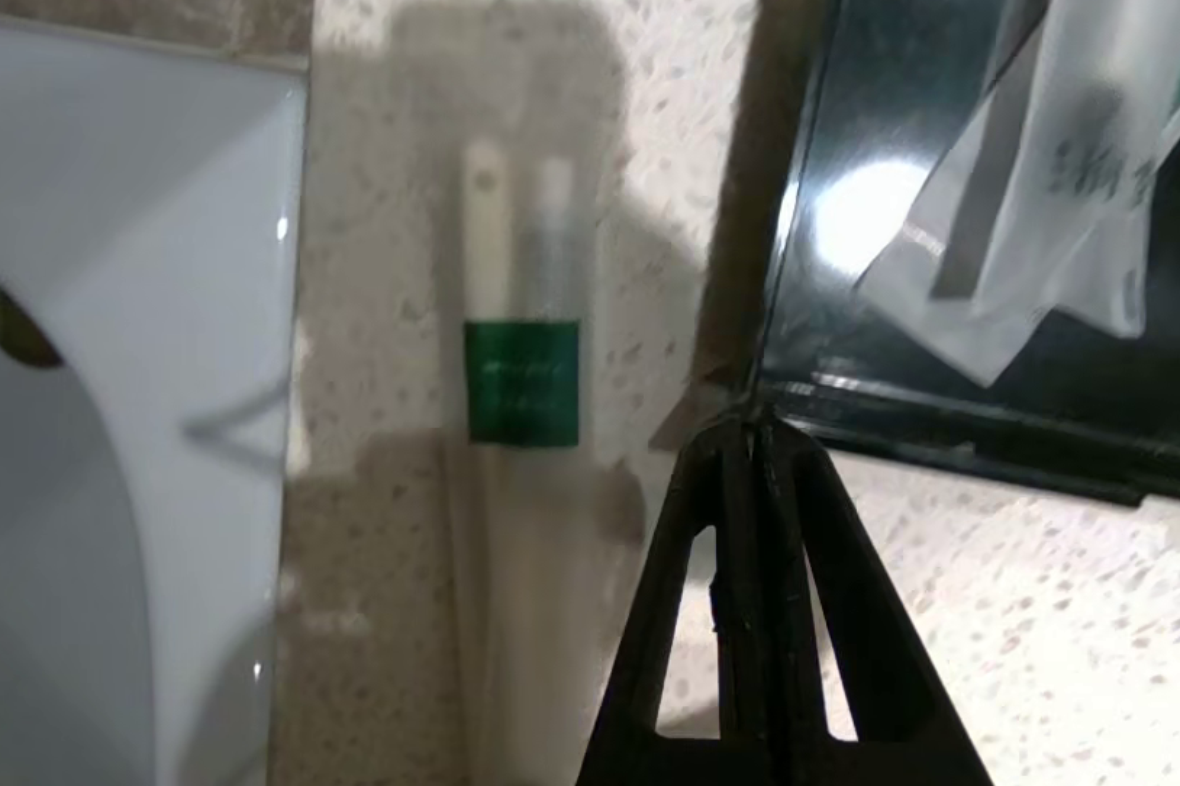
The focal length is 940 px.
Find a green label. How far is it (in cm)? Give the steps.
Pixel: (519, 353)
Endpoints: (521, 321), (521, 445)
Span in pixels = 445 - 321 = 124 px
Actual span ≈ 2.8 cm
Distance = focal length * actual span / span in pixels = 940 * 2.8 / 124 = 21.2 cm
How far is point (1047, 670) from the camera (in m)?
0.244
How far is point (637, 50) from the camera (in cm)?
20.6
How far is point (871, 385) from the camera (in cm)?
21.8
